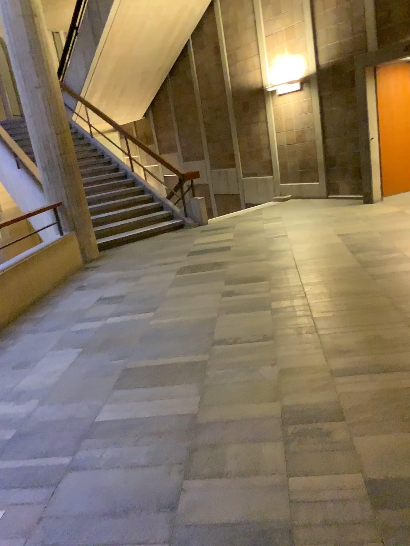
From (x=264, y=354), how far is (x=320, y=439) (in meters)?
0.94

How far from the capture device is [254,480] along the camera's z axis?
1913mm

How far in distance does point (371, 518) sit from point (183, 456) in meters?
0.86

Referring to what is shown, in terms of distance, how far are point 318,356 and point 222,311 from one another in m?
1.17

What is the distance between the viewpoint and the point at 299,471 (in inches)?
75.5

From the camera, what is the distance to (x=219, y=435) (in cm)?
224

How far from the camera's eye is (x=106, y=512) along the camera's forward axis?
189cm

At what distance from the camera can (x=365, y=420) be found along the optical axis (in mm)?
2162

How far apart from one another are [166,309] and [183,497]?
231 centimetres

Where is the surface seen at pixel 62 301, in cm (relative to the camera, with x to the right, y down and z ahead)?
(-154, 37, 493)

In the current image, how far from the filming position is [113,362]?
3246 millimetres

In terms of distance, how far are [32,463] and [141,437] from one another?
0.56m

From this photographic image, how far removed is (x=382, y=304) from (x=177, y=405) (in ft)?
5.84

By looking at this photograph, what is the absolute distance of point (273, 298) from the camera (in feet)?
12.9

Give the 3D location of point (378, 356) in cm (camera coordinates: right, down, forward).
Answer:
(104, 53, 271)

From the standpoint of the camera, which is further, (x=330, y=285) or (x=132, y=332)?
(x=330, y=285)

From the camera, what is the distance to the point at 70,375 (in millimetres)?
3158

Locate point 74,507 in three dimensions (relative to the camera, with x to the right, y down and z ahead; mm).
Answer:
(-554, 1032, 1940)

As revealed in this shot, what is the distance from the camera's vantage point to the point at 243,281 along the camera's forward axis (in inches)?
178
